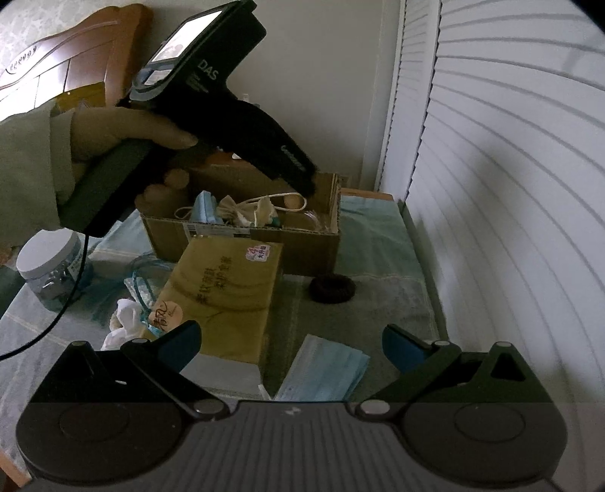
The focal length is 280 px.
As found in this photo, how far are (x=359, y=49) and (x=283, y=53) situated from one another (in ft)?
0.811

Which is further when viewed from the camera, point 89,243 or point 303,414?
point 89,243

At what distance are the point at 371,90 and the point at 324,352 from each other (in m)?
0.880

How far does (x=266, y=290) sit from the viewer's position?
223mm

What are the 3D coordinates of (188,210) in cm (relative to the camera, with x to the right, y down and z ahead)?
(-14.7, -6.6, 36.9)

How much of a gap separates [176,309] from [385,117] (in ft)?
2.918

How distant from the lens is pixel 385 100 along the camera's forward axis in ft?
2.567

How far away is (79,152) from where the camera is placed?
0.399 feet

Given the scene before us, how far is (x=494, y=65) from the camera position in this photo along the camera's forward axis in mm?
171

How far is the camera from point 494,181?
0.203 meters

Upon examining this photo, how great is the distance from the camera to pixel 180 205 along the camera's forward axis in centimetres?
37.5

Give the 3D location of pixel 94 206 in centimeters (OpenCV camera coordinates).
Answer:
(-12.5, -3.2, 14.2)

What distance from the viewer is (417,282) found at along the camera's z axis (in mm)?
307

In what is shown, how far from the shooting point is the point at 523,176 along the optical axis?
0.521ft

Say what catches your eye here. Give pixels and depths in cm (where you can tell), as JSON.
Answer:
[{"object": "dark hair scrunchie", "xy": [333, 289], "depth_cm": 28.2}, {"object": "white lid", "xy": [49, 265]}, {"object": "green cloth", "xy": [378, 302], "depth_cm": 28.1}, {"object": "cardboard box", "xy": [242, 235], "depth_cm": 28.2}, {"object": "blue face mask", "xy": [324, 371], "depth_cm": 20.5}, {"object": "yellow tissue pack", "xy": [226, 291], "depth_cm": 21.7}]

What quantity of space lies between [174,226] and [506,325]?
328 millimetres

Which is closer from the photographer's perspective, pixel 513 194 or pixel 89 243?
pixel 513 194

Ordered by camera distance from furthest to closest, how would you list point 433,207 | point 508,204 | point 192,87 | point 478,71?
point 433,207 → point 478,71 → point 508,204 → point 192,87
